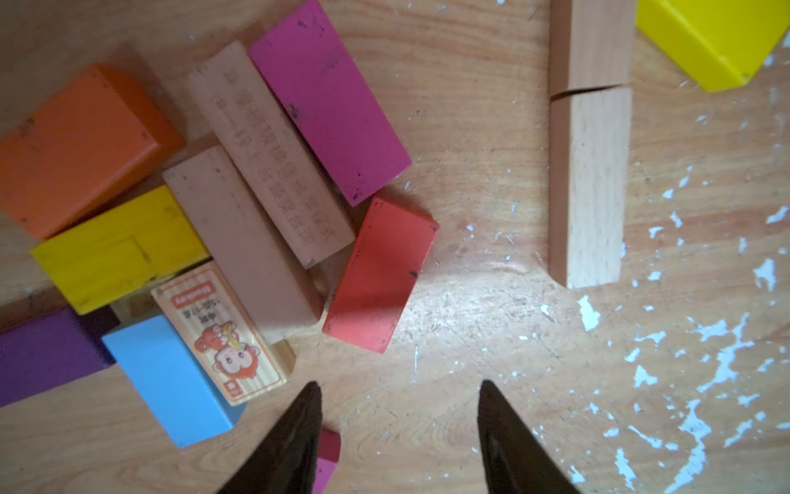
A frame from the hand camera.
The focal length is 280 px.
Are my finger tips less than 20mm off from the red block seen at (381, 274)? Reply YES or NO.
NO
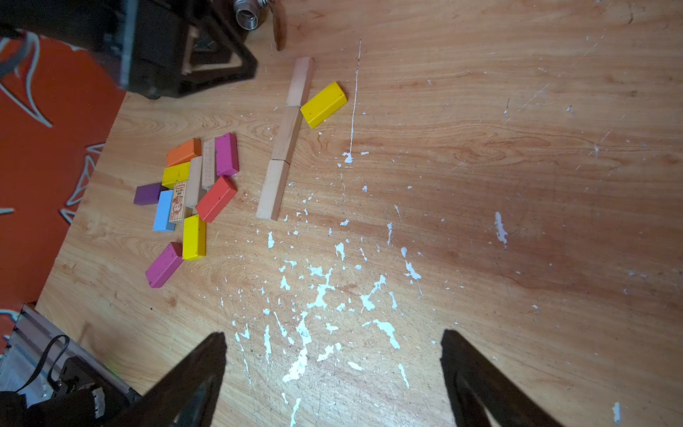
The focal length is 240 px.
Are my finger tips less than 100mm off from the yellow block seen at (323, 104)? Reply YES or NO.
NO
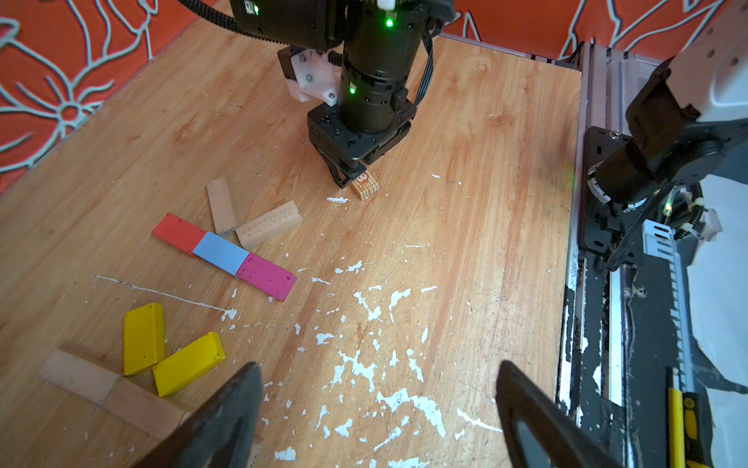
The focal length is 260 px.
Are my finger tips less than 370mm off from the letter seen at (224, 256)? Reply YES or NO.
YES
